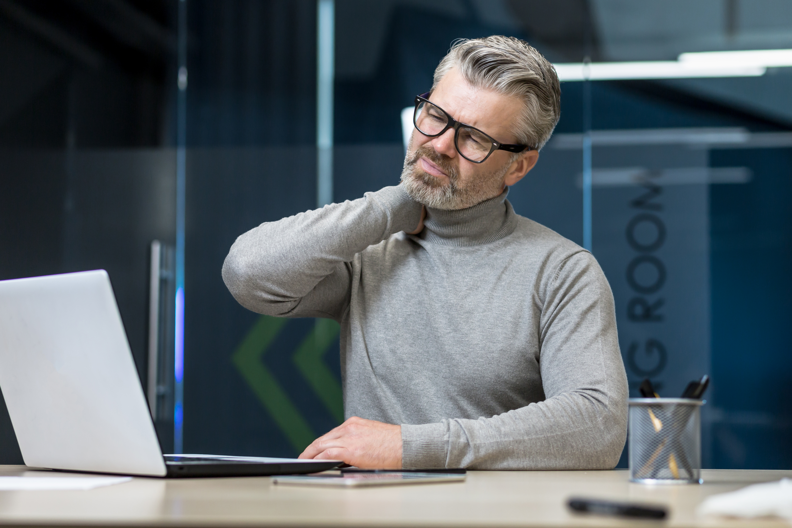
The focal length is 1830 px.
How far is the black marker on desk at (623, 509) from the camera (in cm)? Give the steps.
Edges: (566, 503), (667, 513)
True span ~ 10.0 cm
Span in pixels = sqrt((667 - 566)**2 + (513 - 503)**2) = 101 px
Depth = focal length * true span / span in pixels = 1830 * 10.0 / 101 = 181.2 cm
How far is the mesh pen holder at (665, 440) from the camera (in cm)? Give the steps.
Edges: (665, 398), (665, 483)
True span ~ 9.8 cm
Span in pixels = 483 - 398 = 85 px
Depth = focal length * true span / span in pixels = 1830 * 9.8 / 85 = 211.0 cm
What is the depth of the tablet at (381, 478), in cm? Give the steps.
Edges: (272, 478), (465, 477)
True span ~ 21.7 cm
Span in pixels = sqrt((465 - 272)**2 + (478 - 477)**2) = 193 px
Depth = focal length * true span / span in pixels = 1830 * 21.7 / 193 = 205.8 cm
